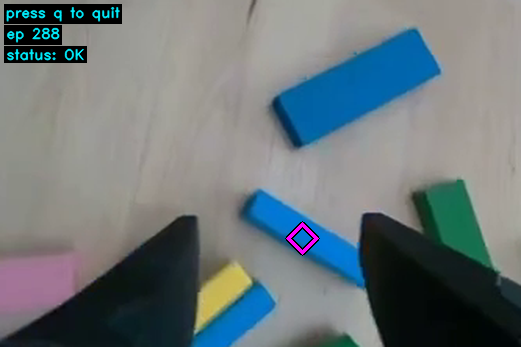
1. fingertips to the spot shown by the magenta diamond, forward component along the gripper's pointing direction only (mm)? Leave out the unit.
126
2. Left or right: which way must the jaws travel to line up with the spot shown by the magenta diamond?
right
